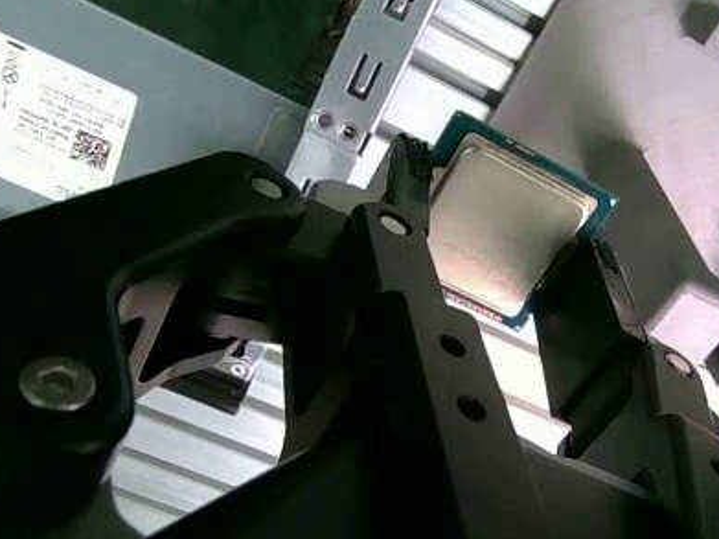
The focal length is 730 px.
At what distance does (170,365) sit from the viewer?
11.6 centimetres

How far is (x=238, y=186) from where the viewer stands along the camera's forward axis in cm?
11.1

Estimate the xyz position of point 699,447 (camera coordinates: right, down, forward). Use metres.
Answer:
(0.045, 0.024, 0.091)

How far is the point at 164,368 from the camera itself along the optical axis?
11.5cm

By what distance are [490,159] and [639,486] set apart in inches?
2.68

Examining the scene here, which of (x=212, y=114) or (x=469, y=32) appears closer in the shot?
(x=212, y=114)

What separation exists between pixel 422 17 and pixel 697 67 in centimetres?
21.5

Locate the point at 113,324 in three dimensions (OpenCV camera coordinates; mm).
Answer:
(-26, 6, 80)

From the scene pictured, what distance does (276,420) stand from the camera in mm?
475

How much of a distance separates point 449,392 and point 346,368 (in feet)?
0.067

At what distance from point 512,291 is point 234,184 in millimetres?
64

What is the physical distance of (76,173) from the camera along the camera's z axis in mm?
222

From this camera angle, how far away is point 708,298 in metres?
0.232

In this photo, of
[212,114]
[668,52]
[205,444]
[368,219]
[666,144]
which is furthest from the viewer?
[205,444]

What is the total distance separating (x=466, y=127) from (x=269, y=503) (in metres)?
0.095

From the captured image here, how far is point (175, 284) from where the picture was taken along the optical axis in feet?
0.328

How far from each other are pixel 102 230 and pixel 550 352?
0.087 meters

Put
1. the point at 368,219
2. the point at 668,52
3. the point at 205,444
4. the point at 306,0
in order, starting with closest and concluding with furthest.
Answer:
the point at 368,219 < the point at 306,0 < the point at 668,52 < the point at 205,444

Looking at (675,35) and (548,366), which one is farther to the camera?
(675,35)

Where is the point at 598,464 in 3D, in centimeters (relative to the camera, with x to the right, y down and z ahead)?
(3.8, 3.1, 11.1)

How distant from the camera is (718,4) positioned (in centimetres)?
31.3

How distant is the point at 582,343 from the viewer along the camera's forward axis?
0.129 m

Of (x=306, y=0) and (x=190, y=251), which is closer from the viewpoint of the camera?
(x=190, y=251)
